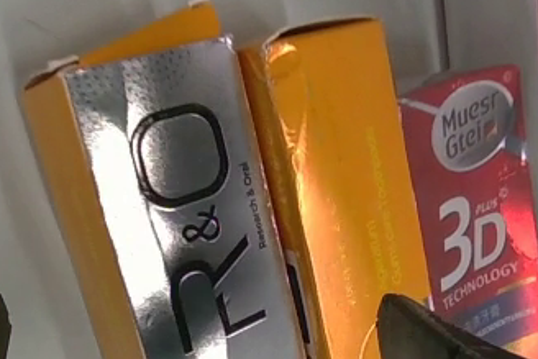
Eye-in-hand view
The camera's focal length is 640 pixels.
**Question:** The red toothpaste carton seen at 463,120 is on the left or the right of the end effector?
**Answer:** The answer is right.

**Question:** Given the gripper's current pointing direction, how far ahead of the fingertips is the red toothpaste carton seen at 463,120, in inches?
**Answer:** Around 3.0 in forward.

